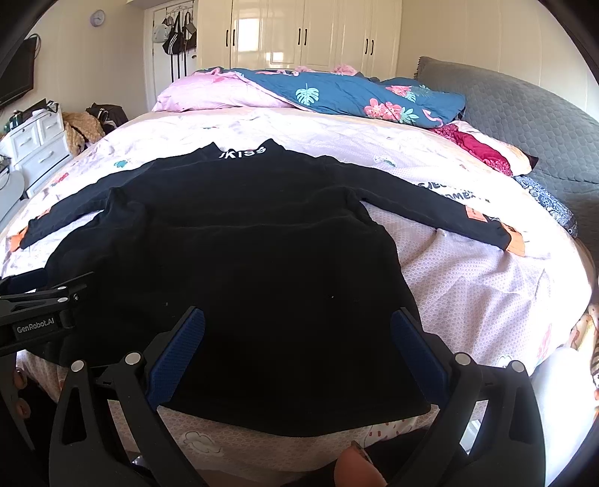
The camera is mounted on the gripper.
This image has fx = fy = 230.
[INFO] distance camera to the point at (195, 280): 18 cm
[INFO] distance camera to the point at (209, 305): 16 cm
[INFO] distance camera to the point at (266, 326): 15 cm
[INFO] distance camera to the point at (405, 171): 42 cm
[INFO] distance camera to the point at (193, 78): 99 cm
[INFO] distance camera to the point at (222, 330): 15 cm
